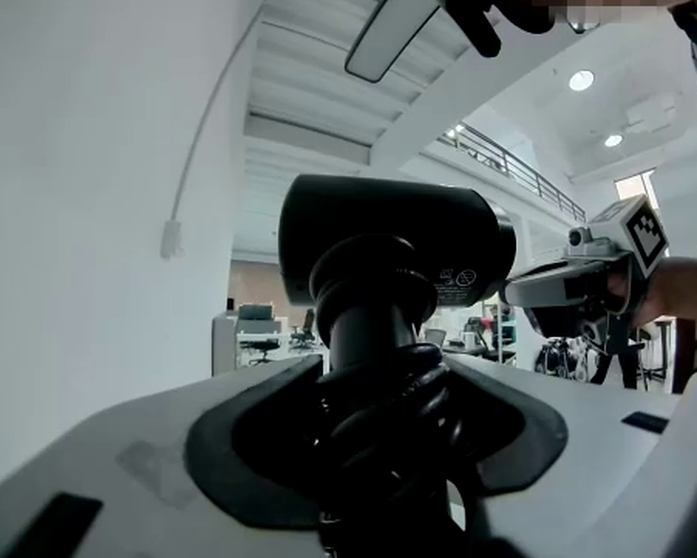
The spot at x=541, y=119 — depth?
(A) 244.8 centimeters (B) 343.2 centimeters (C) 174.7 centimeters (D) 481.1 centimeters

B

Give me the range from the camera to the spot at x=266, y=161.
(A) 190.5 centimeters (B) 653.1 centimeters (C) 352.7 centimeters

A

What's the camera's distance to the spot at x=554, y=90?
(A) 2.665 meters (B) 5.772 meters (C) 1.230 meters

A

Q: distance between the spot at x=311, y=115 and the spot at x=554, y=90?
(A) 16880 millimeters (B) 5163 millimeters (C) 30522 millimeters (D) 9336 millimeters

B

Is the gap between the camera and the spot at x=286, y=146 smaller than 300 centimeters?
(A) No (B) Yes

B

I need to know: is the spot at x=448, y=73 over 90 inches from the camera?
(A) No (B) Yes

A

